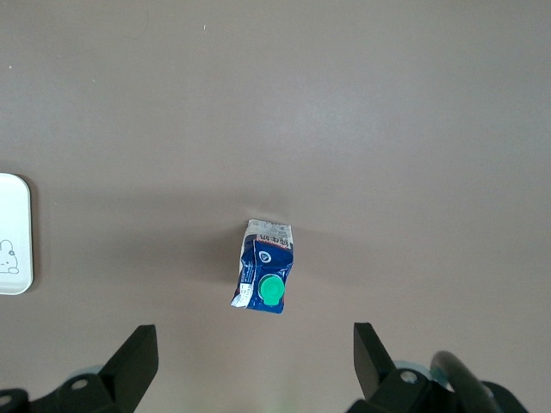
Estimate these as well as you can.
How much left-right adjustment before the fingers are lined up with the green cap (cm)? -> 0.5 cm right, more or less.
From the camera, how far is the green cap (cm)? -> The green cap sits about 40.9 cm away.
